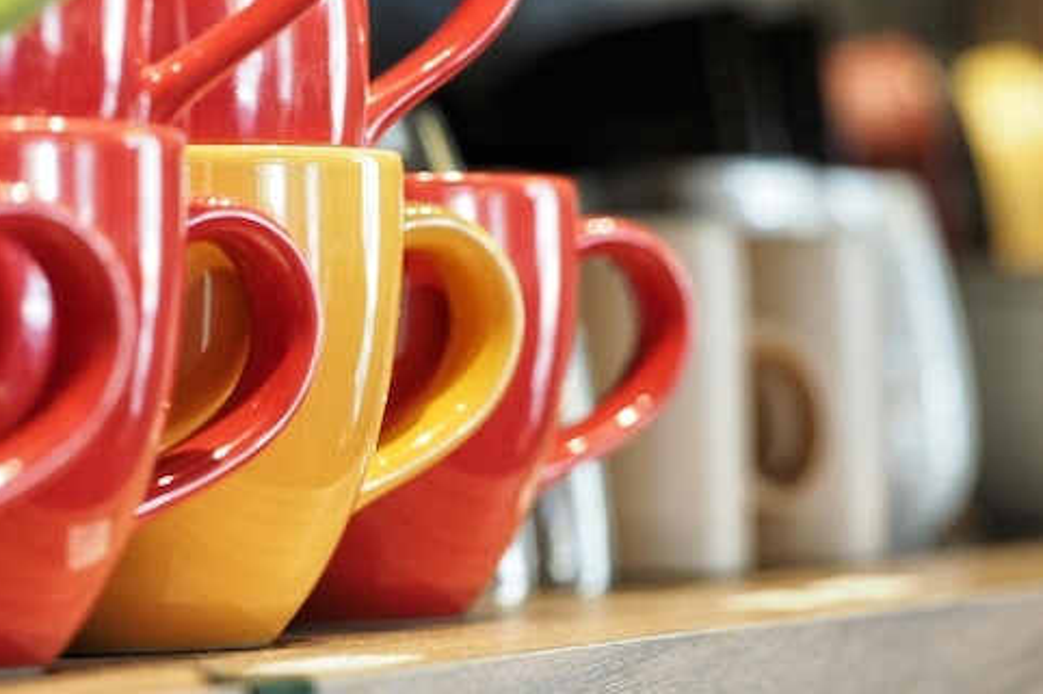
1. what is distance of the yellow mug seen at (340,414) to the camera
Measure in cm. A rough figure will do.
78cm.
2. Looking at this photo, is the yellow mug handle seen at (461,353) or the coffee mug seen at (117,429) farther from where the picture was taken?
The yellow mug handle.
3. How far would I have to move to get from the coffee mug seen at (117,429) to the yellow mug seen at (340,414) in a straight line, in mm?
87mm.
